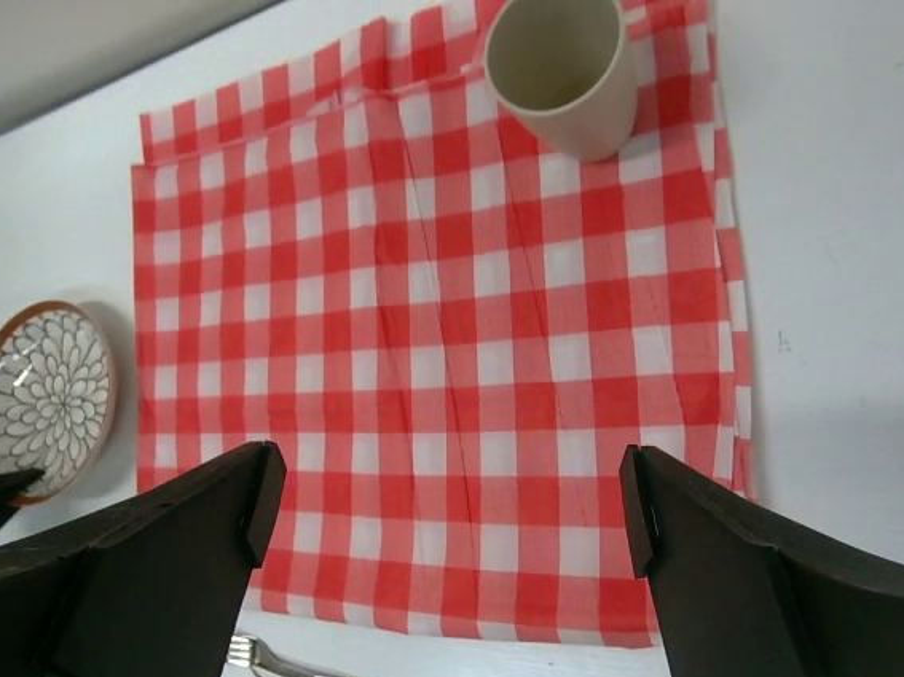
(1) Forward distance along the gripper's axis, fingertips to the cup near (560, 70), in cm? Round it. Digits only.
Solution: 32
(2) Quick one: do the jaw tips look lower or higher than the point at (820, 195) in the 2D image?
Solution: lower
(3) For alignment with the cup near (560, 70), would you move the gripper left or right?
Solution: right
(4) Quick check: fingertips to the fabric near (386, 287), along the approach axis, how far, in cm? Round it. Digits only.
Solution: 28
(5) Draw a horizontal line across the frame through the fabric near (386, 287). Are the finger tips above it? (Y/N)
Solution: N
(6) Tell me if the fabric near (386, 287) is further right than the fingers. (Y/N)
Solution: N
